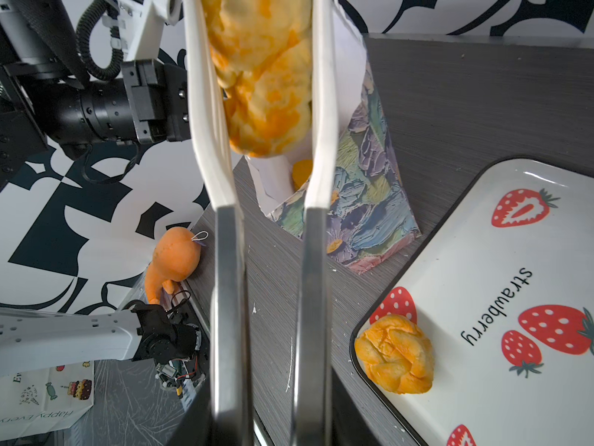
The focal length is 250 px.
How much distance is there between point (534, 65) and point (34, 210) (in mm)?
939

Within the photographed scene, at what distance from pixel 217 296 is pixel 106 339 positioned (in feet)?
1.42

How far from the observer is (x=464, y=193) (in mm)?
379

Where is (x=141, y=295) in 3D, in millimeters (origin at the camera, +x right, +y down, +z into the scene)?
(-451, 197, 678)

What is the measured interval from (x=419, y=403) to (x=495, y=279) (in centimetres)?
17.3

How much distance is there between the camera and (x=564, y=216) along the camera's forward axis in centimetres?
33.1

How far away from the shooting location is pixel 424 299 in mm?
364

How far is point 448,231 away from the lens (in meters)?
0.38

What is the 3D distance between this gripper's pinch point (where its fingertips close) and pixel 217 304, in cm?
4.4

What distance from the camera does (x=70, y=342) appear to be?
0.33m

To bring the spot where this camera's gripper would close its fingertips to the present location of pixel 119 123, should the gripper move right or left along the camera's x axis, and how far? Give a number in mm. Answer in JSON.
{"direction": "left", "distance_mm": 166}

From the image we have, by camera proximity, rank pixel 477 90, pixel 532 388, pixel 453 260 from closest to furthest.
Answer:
pixel 532 388, pixel 453 260, pixel 477 90

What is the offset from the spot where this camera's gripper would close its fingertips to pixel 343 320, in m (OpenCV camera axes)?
(0.081, 0.094, 0.313)

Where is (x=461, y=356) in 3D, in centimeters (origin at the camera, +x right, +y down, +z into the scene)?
(19.8, 15.2, 32.5)

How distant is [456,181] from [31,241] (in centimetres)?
84.7

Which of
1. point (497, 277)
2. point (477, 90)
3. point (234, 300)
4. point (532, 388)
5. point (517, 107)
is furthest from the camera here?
point (477, 90)

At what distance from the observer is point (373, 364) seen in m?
0.33

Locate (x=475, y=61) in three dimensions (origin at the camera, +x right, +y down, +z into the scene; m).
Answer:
(0.298, -0.256, 0.459)

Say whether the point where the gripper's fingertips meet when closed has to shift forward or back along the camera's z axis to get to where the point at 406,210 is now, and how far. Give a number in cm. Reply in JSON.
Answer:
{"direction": "forward", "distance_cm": 23.1}

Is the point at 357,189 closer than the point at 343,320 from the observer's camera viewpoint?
Yes

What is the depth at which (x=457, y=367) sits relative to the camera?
32.3 centimetres

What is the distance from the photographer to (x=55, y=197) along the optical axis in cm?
49.9

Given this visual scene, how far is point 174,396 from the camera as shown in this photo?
49.9 centimetres

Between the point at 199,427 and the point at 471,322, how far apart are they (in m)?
0.37

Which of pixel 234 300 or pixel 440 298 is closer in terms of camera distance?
pixel 234 300

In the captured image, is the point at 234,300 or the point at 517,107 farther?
the point at 517,107

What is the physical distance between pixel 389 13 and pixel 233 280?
2.272 ft
